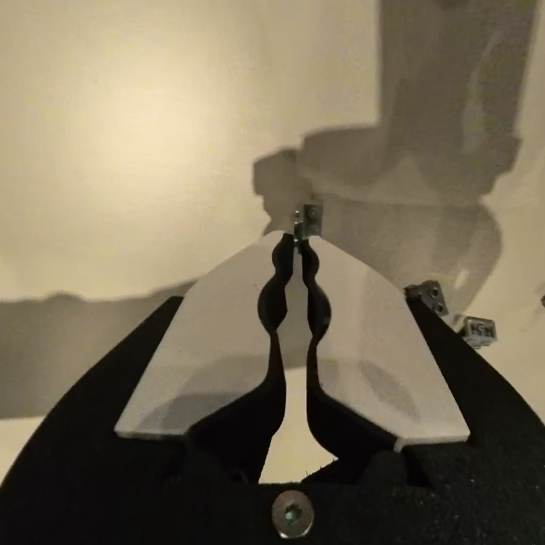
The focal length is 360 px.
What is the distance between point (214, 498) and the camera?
0.172 ft

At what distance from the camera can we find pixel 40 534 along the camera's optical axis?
54 millimetres

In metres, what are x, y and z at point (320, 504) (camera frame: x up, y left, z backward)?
(-0.032, -0.007, -0.051)

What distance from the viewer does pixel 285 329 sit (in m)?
0.19

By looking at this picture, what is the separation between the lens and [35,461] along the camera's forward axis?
6.3 cm

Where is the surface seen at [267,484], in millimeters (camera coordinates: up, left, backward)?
(-31, 0, -53)

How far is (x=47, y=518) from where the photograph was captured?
5.5cm

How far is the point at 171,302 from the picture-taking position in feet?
0.31

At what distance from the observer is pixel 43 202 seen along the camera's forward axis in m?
0.16

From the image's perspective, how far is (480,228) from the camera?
0.15m

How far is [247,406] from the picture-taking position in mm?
69

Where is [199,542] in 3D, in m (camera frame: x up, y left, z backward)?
(-0.035, 0.009, -0.048)
